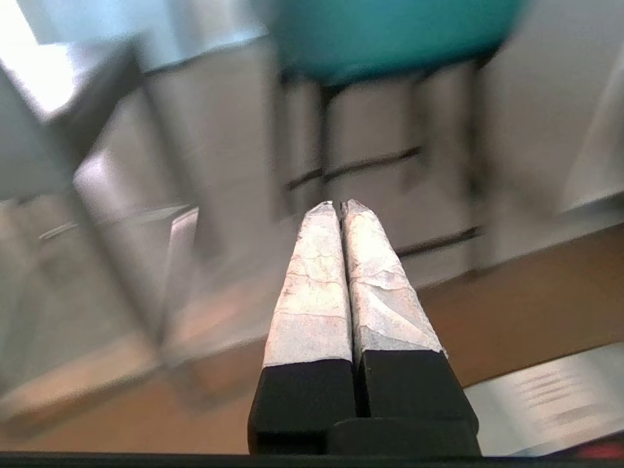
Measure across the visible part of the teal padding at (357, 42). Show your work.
True size ≈ 33.0 cm
Endpoints: (276, 42), (500, 42)
Size in the image = 500 − 276 = 224 px
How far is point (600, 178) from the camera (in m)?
1.00
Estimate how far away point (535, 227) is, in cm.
110.0
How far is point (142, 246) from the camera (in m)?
1.22
